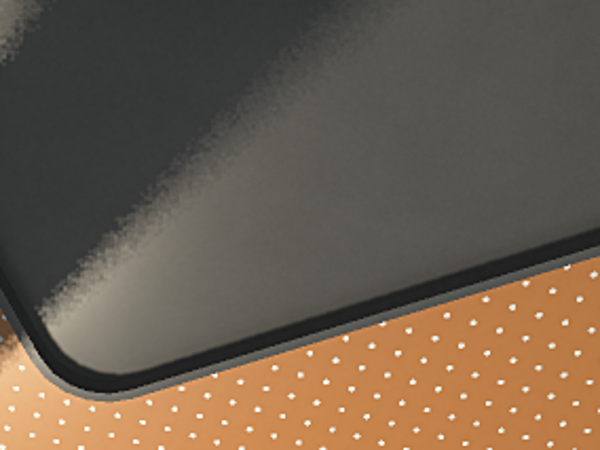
From the viewpoint of this photo, the tray seen at [273, 66] is 318 mm away.
The range from the camera to the spot at [565, 60] is 323 mm.
The depth of the spot at [366, 218] is 343 mm.
The Euclidean distance from the spot at [210, 279] to the tray seen at [273, 66] measures 83 mm.
Measured in 3D, the distance from the spot at [353, 444] to the spot at [408, 191] is 116 mm.
The distance between the camera and the spot at [94, 309] comes out to 354 mm.
The depth of the spot at [210, 279] is 351 mm.
From the lens, the spot at [353, 444] is about 391 mm away.
